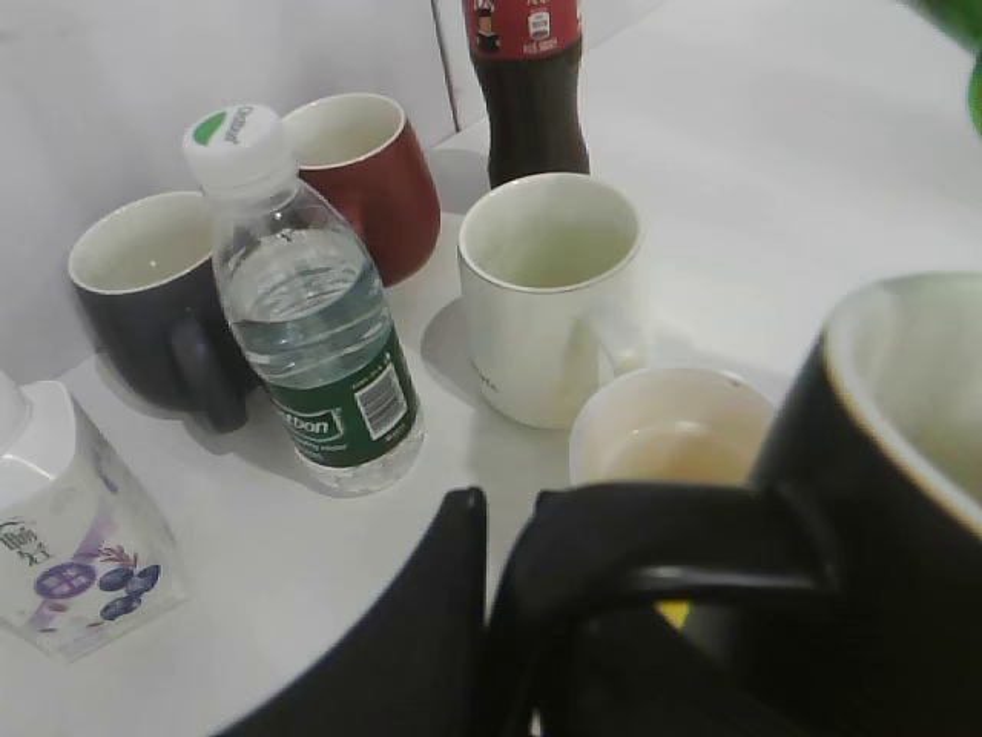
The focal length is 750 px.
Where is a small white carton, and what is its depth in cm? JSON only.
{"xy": [62, 522], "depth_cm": 26.3}
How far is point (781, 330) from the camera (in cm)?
37.8
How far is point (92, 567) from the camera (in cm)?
28.0
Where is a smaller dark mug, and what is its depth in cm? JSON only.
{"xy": [146, 292], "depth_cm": 33.3}
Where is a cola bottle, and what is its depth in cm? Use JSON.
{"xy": [527, 85], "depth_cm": 39.5}
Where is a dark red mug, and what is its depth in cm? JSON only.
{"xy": [361, 169], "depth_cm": 39.8}
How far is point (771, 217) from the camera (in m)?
0.440
